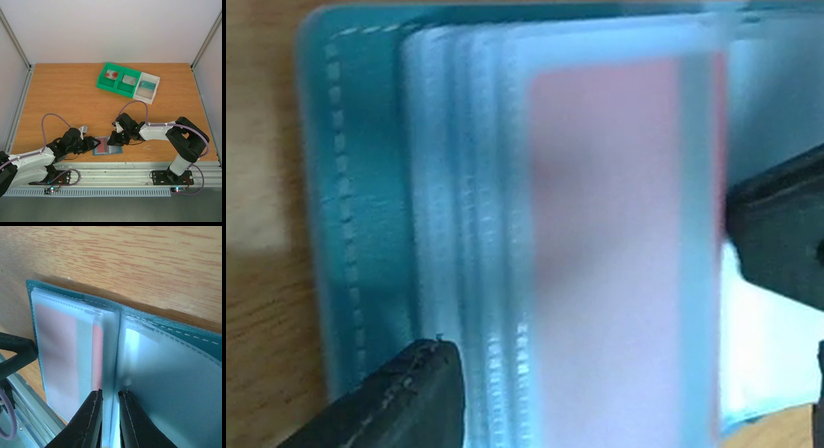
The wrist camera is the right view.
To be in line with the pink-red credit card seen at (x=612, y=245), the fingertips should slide 0.005 metres to the left.
